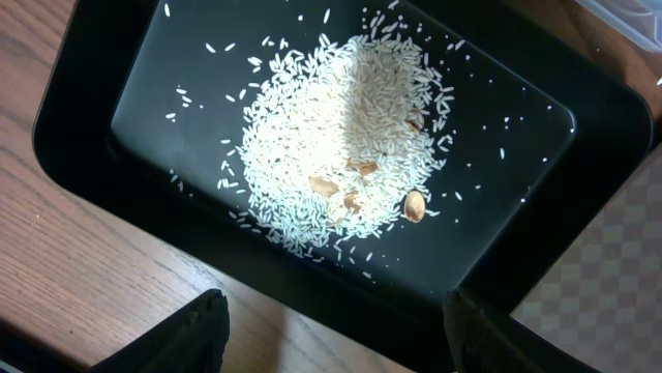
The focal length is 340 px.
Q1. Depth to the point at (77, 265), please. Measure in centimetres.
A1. about 23.7 cm

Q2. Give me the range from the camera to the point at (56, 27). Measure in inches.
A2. about 7.6 in

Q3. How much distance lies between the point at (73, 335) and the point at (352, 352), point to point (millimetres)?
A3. about 212 mm

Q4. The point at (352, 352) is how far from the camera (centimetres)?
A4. about 24.8 cm

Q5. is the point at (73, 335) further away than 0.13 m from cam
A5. yes

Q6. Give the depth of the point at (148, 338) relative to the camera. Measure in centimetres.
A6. about 6.5 cm

